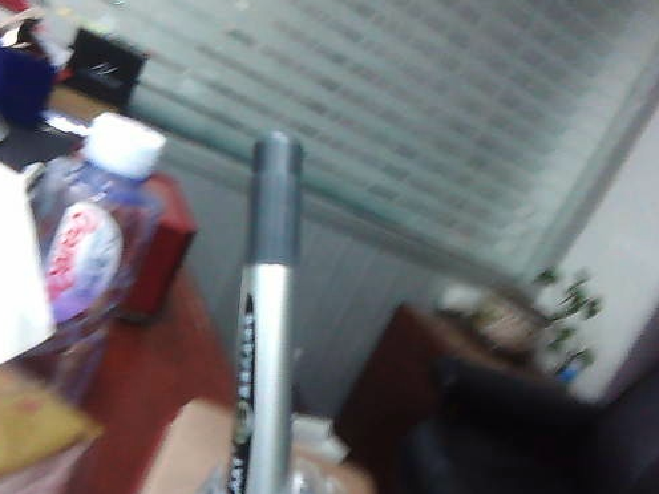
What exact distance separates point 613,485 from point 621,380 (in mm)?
309

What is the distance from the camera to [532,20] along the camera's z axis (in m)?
1.402

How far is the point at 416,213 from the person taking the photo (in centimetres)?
149.2

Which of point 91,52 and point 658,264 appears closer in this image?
point 91,52

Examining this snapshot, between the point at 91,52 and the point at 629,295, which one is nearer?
the point at 91,52

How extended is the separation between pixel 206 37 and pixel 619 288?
109.7 centimetres

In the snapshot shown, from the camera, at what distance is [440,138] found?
143.6 cm

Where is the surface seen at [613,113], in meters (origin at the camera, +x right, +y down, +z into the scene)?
(0.722, -0.340, 1.575)

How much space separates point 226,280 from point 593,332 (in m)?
0.889

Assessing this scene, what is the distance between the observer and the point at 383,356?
1518 millimetres

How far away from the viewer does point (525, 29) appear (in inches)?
55.34

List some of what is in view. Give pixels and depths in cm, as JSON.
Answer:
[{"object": "silver pen", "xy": [262, 361], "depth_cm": 9.6}]

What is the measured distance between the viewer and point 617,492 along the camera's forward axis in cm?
111.2

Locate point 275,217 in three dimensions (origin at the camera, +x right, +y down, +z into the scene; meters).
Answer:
(-0.009, -0.005, 0.101)

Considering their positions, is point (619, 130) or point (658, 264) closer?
point (658, 264)

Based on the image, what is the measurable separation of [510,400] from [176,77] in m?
0.904

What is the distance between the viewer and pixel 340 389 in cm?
161.9

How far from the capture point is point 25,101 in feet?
2.854
